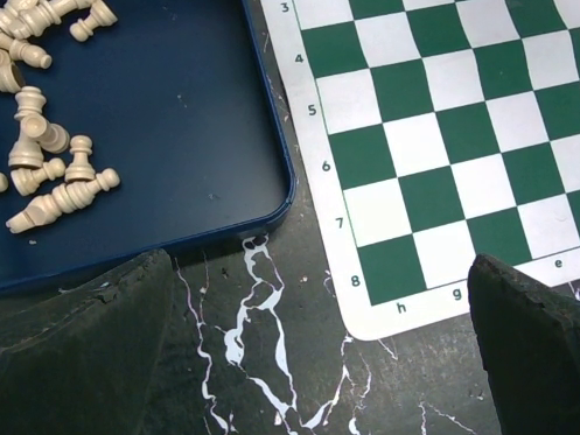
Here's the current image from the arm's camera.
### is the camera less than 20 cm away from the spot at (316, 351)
No

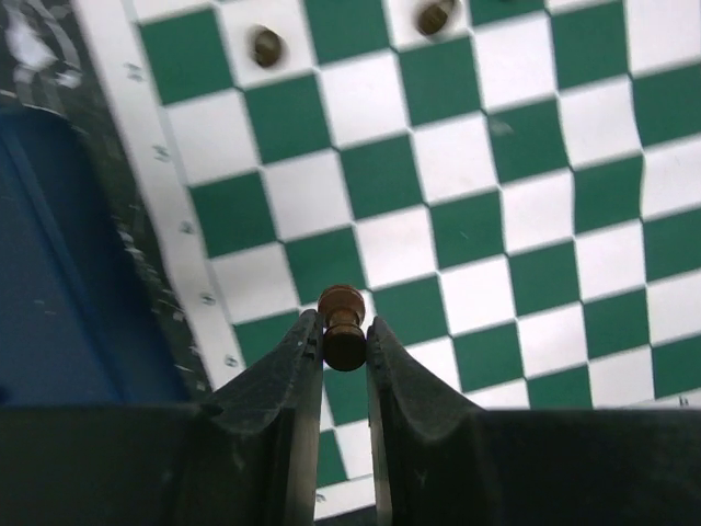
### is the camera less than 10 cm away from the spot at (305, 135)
No

